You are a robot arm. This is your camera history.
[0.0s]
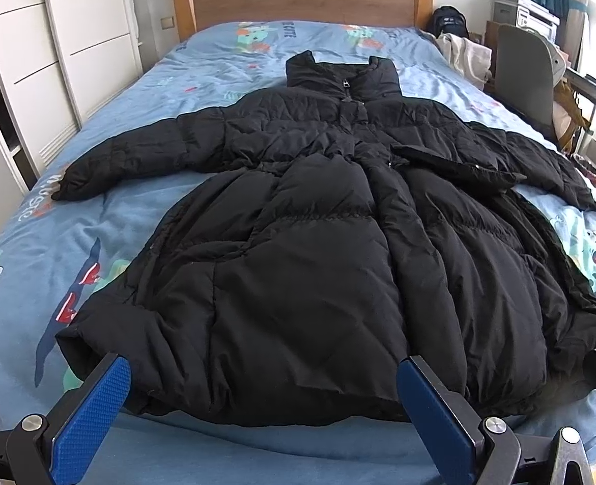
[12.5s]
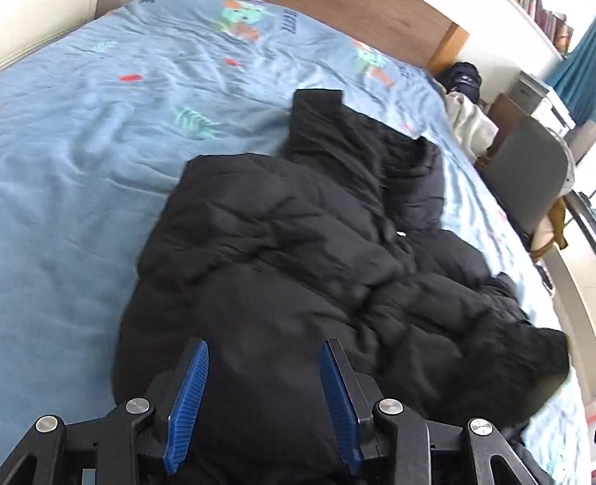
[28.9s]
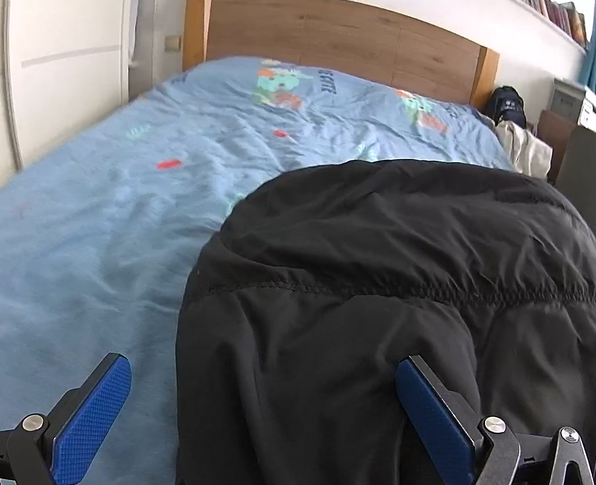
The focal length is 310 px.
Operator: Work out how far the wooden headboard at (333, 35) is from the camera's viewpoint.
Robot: approximately 123.7 cm
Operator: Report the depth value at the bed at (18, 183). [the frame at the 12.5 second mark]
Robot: approximately 24.2 cm
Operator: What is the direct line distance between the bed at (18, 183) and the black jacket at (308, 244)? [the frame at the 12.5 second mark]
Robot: approximately 32.7 cm
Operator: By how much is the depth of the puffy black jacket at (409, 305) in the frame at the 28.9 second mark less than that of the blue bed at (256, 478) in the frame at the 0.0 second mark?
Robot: 7.6 cm
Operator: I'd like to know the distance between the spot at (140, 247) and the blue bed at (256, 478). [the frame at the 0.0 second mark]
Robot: approximately 30.7 cm
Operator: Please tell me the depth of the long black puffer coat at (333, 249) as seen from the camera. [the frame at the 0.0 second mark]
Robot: approximately 26.5 cm
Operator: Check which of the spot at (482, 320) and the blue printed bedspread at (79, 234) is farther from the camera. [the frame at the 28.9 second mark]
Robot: the blue printed bedspread at (79, 234)
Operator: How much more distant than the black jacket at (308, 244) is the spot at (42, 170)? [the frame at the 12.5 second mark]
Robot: approximately 4.4 cm
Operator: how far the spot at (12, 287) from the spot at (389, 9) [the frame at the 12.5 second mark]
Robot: approximately 175.3 cm
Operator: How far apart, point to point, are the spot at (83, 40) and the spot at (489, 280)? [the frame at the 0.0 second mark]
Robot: approximately 164.5 cm
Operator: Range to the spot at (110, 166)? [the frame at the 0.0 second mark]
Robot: approximately 45.4 cm
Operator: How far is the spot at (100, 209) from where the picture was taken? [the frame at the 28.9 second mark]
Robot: approximately 35.0 cm
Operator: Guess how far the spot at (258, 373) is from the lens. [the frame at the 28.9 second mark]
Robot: approximately 11.7 cm
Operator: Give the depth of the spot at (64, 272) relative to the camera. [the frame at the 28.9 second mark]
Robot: approximately 25.1 cm
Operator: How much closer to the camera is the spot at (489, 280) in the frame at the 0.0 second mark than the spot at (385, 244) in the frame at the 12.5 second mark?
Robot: 10.9 cm
